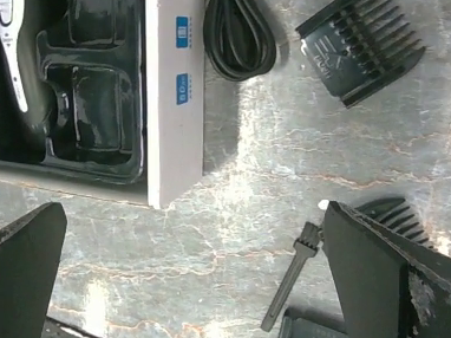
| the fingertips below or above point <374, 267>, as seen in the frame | above |
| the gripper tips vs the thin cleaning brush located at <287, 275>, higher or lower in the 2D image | higher |
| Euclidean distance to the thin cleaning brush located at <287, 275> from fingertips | 0.147 meters |
